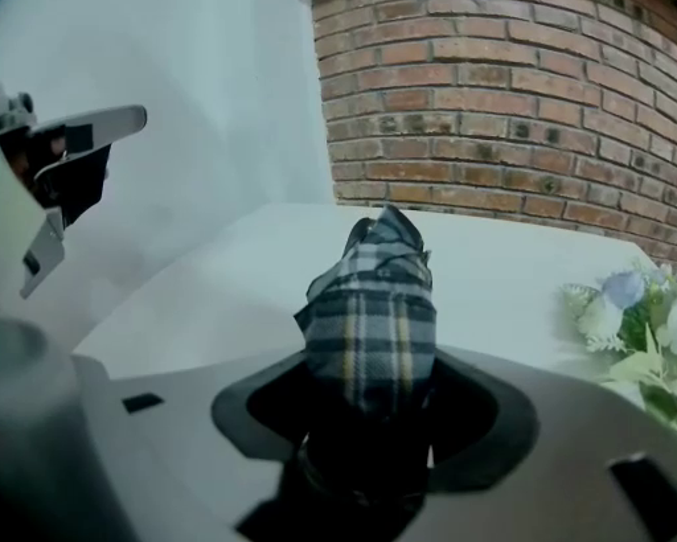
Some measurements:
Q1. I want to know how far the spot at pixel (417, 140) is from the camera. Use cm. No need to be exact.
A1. approx. 40 centimetres

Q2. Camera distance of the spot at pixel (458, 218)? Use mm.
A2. approx. 287 millimetres

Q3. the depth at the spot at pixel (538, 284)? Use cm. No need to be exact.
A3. approx. 16 centimetres

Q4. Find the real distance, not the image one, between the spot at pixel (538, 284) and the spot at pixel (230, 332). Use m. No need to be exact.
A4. approx. 0.34 metres

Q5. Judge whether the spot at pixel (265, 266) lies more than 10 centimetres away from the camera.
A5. yes

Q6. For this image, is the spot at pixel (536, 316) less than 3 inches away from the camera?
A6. no

